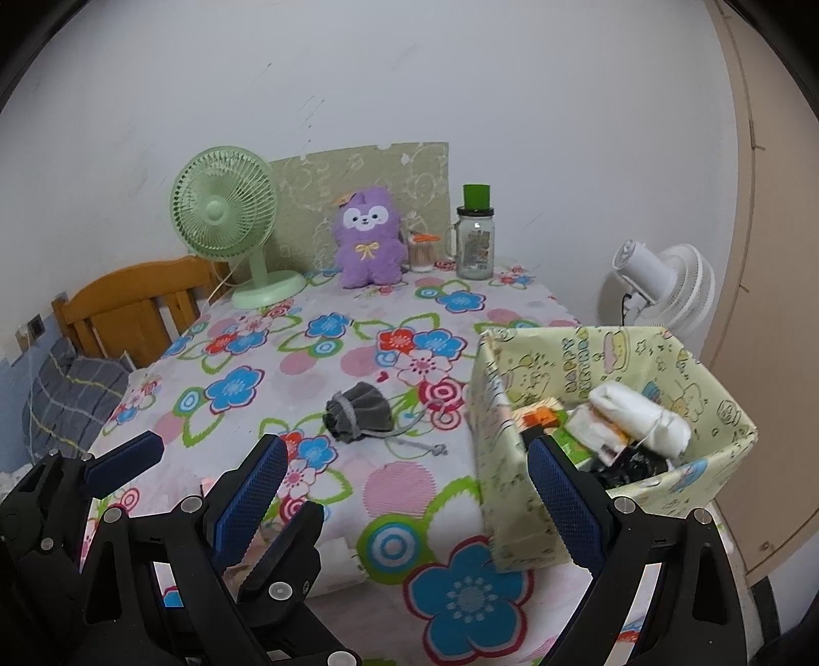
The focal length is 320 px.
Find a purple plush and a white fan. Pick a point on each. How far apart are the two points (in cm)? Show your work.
Purple plush: pixel (371, 253), depth ≈ 58.7 cm
White fan: pixel (672, 283), depth ≈ 54.7 cm
Gap in the image plane ≈ 70.8 cm
Depth gap = 58.7 − 54.7 = 4.0 cm
Distance = √(gap in the image plane² + depth gap²) = √(70.8² + 4.0²) = 70.9 cm
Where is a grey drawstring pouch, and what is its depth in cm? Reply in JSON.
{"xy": [359, 412], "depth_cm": 27.3}
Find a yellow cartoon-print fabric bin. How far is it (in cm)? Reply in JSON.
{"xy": [521, 366], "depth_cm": 25.1}
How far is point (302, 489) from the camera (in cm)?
24.2
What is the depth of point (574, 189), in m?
0.63
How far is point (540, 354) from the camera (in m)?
0.24
